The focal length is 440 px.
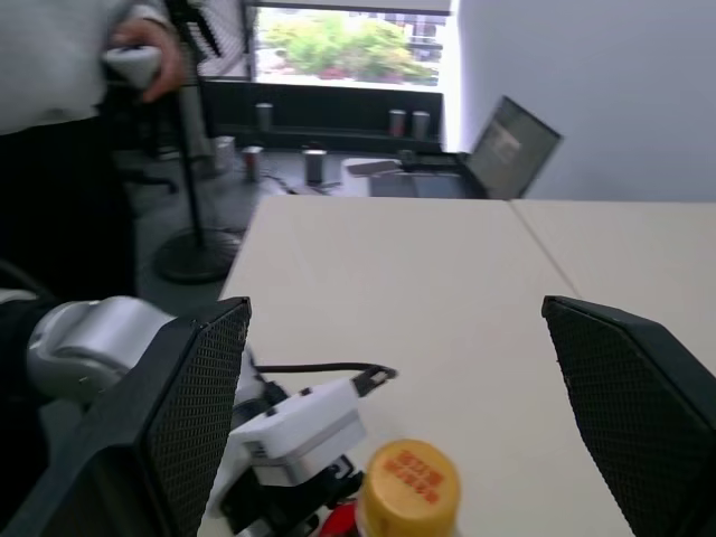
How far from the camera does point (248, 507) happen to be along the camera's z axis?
20.0 cm

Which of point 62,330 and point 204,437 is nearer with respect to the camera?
point 204,437

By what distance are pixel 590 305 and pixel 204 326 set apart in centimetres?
7.6

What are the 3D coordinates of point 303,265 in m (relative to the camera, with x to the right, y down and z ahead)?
(-0.054, -0.003, 0.489)

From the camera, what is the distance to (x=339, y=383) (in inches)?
7.66

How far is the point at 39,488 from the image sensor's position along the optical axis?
2.05 inches

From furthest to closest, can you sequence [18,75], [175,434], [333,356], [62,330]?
[18,75], [333,356], [62,330], [175,434]

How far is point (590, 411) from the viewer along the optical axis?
0.08 meters

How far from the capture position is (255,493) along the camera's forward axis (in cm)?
19.7

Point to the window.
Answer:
[352,46]

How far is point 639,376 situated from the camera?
0.230ft

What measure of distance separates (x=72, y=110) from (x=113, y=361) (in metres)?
0.51

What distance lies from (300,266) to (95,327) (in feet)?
0.84

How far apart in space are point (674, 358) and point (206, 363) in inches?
3.01

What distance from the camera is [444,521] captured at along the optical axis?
136mm

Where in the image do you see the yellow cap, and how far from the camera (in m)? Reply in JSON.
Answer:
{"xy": [408, 488], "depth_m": 0.142}

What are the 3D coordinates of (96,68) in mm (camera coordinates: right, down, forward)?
(-357, -279, 605)

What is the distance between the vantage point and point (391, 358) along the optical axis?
0.38m

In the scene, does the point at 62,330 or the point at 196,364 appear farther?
the point at 62,330
